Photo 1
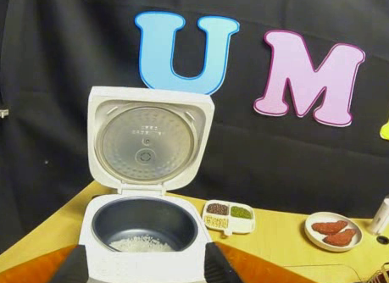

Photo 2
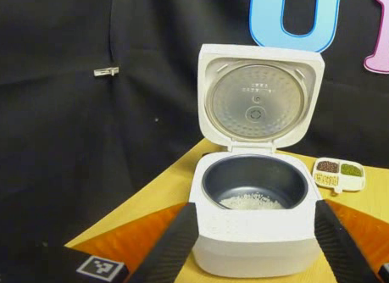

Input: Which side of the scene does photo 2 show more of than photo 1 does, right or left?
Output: left
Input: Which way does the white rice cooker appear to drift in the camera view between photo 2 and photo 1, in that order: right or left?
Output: left
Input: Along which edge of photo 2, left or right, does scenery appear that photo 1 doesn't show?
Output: left
